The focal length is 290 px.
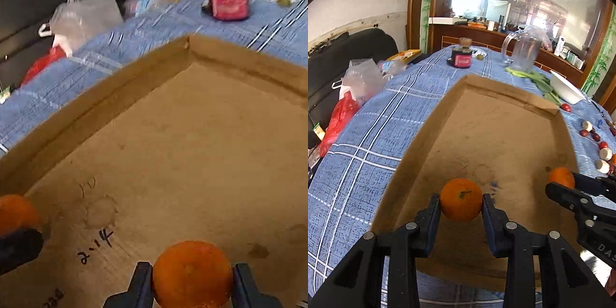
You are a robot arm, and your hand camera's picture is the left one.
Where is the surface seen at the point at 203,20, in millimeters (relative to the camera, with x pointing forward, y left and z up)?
(379, -65, 192)

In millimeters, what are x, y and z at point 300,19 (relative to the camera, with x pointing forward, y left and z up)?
(366, -209, 212)

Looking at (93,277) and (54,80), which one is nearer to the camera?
(93,277)

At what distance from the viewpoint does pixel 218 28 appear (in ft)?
1.169

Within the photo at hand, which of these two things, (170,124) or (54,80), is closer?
(170,124)

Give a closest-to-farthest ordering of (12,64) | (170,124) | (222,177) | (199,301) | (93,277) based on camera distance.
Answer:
(199,301) < (93,277) < (222,177) < (170,124) < (12,64)

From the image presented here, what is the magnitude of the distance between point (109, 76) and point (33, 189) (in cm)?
11.4

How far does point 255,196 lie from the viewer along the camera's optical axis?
180mm

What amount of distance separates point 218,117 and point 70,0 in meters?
0.785

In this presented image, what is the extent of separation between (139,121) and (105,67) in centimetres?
11.6

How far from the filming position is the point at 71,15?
678 millimetres

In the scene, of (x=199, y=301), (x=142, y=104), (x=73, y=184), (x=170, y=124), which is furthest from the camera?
(x=142, y=104)

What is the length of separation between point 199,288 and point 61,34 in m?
0.786

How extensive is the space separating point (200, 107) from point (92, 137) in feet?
0.318

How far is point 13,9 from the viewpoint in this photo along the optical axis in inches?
34.56

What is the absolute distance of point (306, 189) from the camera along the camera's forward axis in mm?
176

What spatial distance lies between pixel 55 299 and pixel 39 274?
22 millimetres

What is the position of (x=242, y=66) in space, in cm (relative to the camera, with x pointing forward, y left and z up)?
(25.6, -8.0, 8.4)

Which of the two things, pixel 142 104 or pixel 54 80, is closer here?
pixel 142 104

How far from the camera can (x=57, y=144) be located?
0.762 ft

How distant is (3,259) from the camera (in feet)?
0.391

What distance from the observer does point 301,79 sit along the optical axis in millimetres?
215

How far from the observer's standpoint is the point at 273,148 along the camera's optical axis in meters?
0.205
